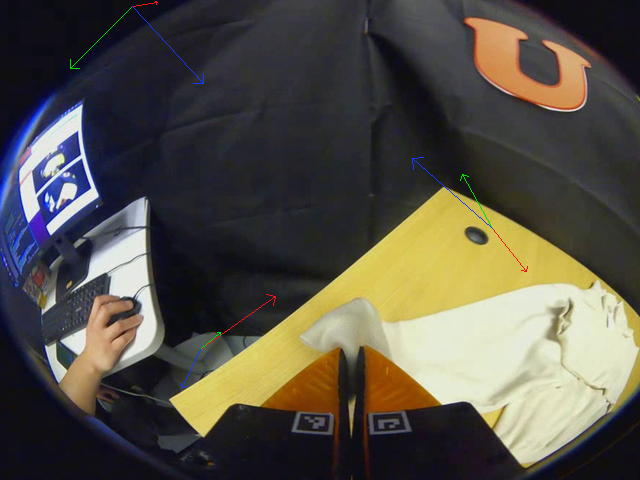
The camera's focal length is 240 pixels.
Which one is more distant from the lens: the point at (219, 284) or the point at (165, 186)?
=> the point at (219, 284)
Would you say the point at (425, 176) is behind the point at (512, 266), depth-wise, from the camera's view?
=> yep
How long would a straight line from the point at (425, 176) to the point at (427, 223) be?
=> 26.0 centimetres
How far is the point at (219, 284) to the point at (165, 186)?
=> 48.3 centimetres
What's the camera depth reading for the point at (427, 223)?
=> 43.6 centimetres
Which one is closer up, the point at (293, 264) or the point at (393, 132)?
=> the point at (393, 132)
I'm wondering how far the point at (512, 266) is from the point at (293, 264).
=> 71.5 centimetres
